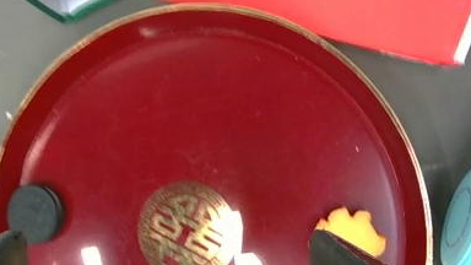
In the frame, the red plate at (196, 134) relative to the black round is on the right.
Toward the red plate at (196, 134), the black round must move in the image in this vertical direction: up.
